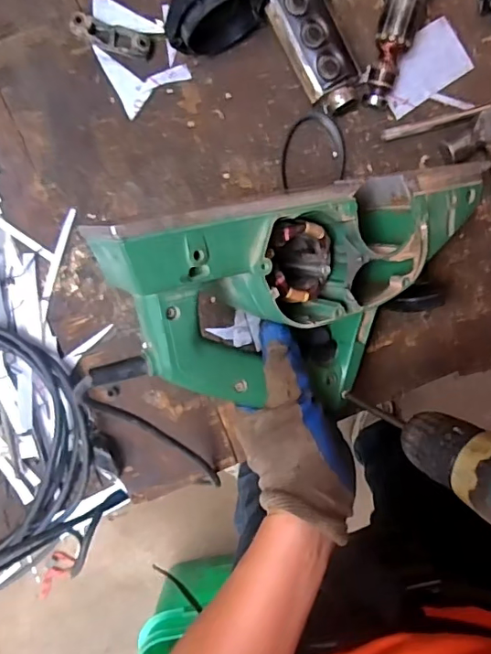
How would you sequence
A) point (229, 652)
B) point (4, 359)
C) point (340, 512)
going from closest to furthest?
point (229, 652), point (340, 512), point (4, 359)

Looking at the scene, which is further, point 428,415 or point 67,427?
point 67,427

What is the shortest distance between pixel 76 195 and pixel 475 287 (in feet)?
1.158

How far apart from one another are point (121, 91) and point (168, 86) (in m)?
0.038

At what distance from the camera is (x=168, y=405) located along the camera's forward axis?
0.454 meters

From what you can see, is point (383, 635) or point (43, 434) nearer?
point (383, 635)

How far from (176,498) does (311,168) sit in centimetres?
103.7

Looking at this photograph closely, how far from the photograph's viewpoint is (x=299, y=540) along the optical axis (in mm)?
322

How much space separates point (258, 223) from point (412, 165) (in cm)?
22.2

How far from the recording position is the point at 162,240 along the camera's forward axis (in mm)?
287

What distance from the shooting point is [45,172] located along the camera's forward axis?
446 millimetres

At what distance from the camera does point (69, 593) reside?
49.95 inches

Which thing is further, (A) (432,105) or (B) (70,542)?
(B) (70,542)

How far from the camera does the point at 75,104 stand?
44.7 cm

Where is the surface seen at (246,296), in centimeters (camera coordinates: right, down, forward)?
(0.1, -1.9, 34.6)

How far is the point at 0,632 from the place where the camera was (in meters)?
1.276

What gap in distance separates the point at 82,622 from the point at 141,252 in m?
1.307

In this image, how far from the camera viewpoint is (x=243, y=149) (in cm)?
45.6

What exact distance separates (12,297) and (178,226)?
0.721 ft

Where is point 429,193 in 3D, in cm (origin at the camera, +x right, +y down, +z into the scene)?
(12.9, -9.3, 37.1)

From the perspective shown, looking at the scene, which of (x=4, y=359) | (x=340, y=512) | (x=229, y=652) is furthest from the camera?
(x=4, y=359)

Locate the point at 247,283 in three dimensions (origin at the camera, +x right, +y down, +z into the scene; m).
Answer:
(0.002, -0.027, 0.338)

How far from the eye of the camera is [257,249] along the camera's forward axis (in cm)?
31.6
